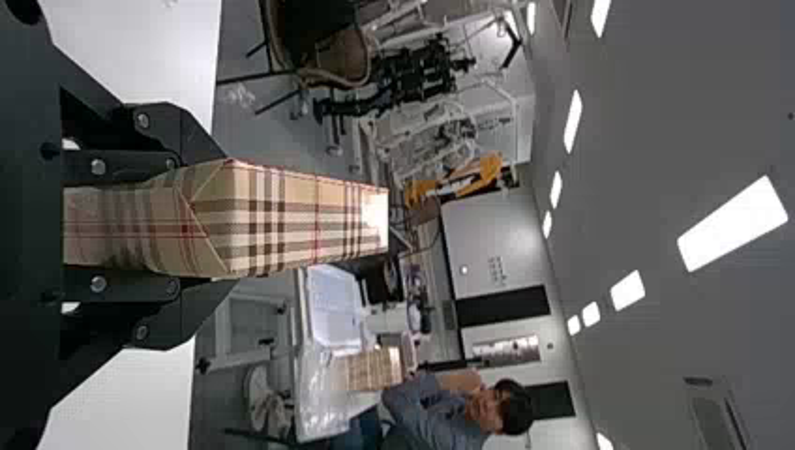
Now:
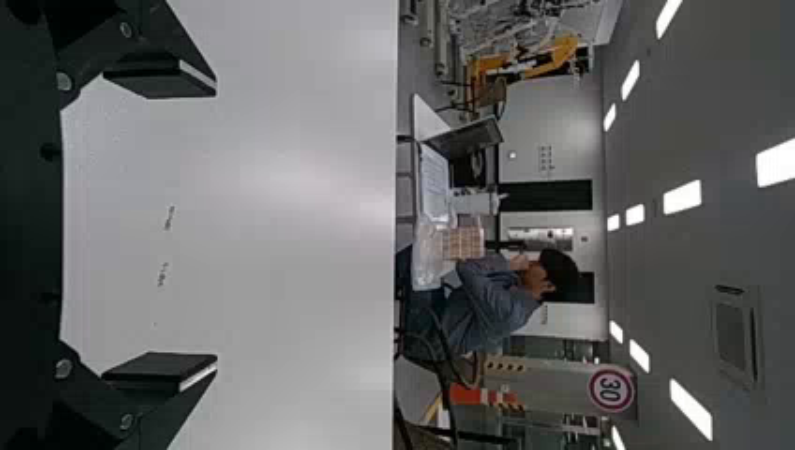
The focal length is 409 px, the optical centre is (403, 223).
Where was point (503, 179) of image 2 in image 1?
[459, 294]
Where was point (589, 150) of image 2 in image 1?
[536, 257]
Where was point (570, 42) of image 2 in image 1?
[494, 161]
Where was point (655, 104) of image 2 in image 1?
[581, 207]
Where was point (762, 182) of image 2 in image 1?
[690, 267]
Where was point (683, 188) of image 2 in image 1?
[625, 281]
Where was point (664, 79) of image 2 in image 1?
[583, 185]
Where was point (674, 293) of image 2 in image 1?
[648, 393]
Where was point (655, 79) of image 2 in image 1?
[573, 187]
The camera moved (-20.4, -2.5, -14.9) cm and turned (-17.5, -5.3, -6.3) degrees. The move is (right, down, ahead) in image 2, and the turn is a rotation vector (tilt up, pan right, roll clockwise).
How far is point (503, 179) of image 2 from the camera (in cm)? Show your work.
In image 1: (459, 294)
Lens distortion: small
With the camera's turn undone = (459, 294) rotated by (17.5, 5.3, 6.3) degrees = (496, 176)
Disparity in x = 496 − 503 = -7 px, too small to triangulate
Depth by eye ≈ 814.8 cm
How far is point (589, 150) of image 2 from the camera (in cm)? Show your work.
In image 1: (536, 257)
Lens distortion: small
With the camera's turn undone = (536, 257) rotated by (17.5, 5.3, 6.3) degrees = (584, 147)
Disparity in x = 584 − 589 = -5 px, too small to triangulate
Depth by eye ≈ 777.4 cm
